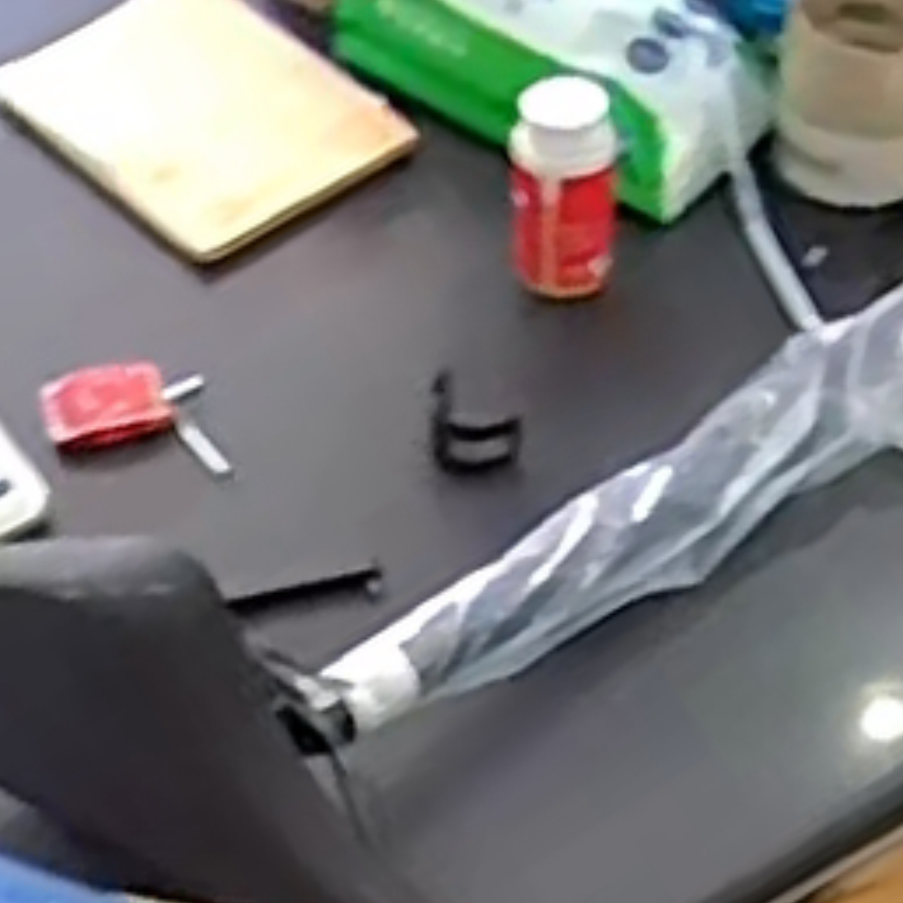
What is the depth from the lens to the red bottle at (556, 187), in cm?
95.6
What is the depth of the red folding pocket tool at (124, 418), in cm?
91.9
